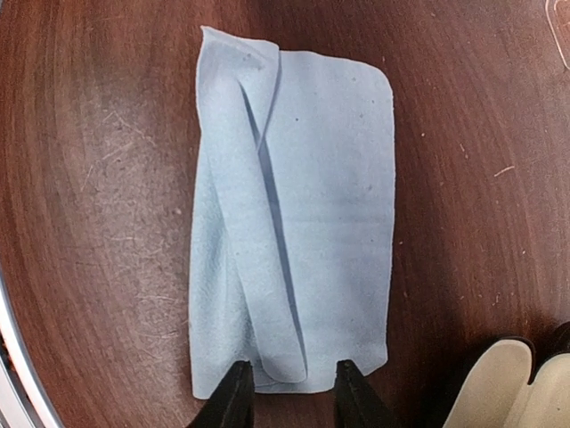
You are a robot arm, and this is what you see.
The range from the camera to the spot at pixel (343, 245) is 11 centimeters.
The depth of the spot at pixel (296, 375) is 10 centimeters.
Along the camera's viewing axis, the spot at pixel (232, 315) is 10 centimeters out.
